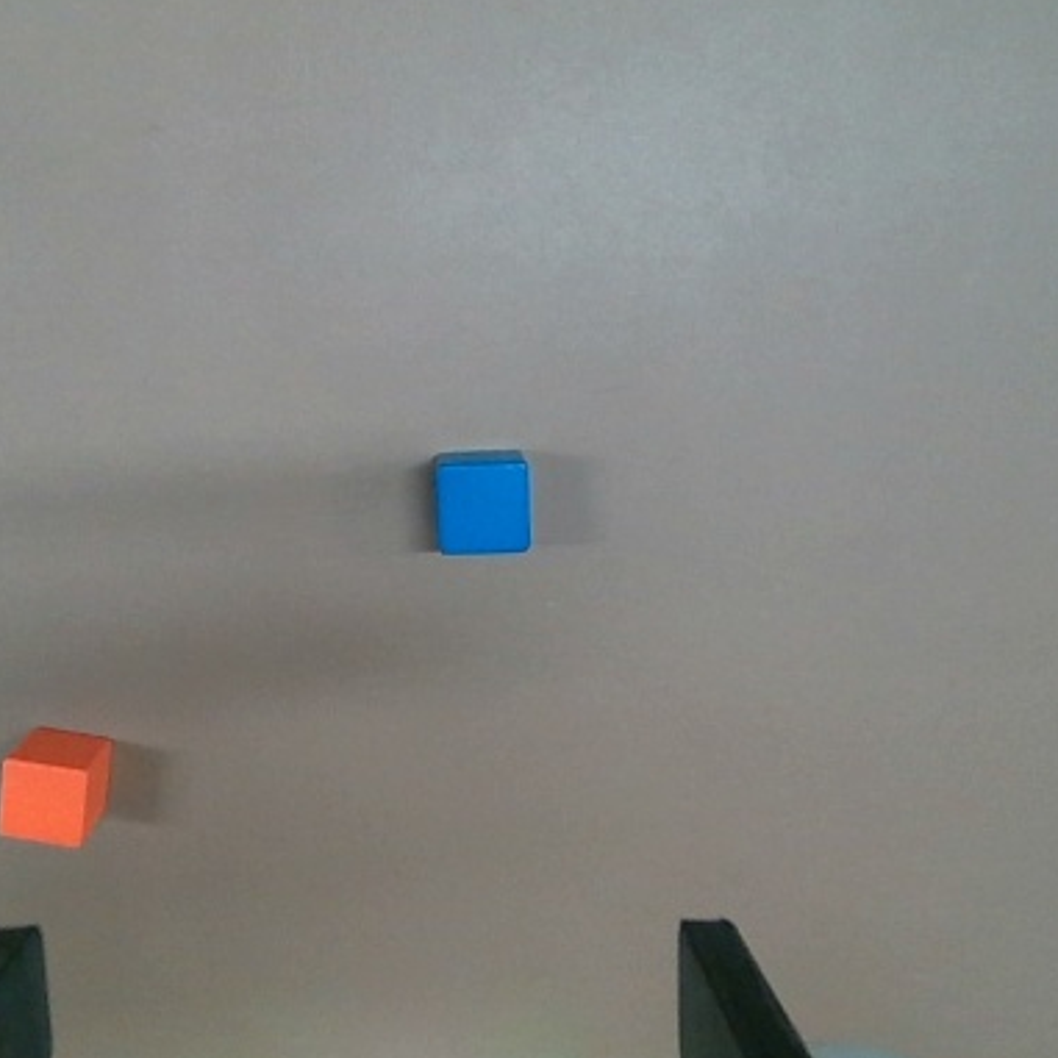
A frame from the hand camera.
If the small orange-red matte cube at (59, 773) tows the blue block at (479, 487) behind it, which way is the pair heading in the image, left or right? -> Left
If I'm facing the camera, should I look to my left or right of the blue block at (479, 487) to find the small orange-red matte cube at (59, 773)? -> Right
